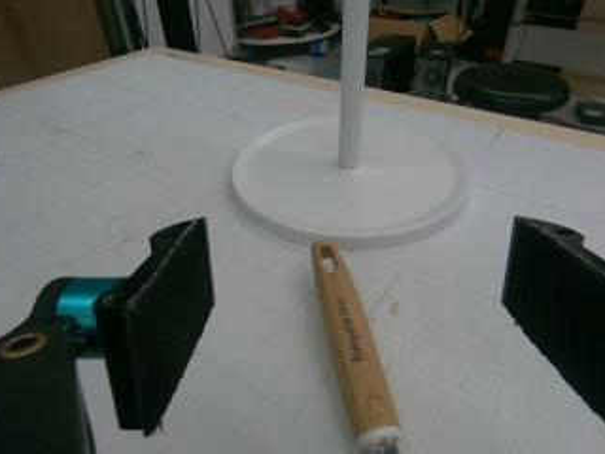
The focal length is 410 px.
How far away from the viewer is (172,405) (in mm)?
204

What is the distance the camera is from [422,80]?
70.98 inches

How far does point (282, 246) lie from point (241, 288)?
4.7cm

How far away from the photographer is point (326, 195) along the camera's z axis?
0.33 metres

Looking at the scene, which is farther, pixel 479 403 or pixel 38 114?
pixel 38 114

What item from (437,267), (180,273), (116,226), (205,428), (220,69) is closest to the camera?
(180,273)

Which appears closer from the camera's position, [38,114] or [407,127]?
[407,127]

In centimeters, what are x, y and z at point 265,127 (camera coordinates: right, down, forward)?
(-4.1, -11.0, 45.8)

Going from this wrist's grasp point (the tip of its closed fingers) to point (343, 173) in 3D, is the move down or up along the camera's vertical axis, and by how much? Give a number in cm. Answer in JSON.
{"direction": "up", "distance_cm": 5.3}

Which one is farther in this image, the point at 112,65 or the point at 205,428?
the point at 112,65

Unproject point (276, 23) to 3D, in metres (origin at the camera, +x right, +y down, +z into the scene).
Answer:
(-0.188, -1.506, 3.037)

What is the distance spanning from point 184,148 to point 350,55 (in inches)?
8.03

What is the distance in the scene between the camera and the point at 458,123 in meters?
0.45

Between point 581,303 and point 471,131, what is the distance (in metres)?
0.40

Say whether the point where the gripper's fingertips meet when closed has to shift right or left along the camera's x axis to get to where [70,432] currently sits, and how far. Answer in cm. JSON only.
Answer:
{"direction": "left", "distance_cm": 3.8}

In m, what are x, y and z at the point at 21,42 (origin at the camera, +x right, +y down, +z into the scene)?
(-1.179, -0.775, 1.750)

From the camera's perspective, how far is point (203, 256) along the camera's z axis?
0.315 feet

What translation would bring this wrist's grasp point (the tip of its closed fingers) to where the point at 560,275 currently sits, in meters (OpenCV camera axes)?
(0.039, 0.003, -0.033)

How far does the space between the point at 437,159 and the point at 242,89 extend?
0.30 meters

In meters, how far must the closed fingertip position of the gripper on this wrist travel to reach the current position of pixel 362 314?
0.12

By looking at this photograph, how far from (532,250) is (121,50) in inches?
101.33

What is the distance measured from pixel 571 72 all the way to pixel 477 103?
1328 millimetres

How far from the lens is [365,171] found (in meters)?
0.36

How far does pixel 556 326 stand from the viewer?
0.267ft

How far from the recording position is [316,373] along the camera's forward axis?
215 millimetres

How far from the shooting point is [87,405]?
20.6cm

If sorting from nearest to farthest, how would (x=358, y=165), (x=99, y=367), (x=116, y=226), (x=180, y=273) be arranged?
1. (x=180, y=273)
2. (x=99, y=367)
3. (x=116, y=226)
4. (x=358, y=165)
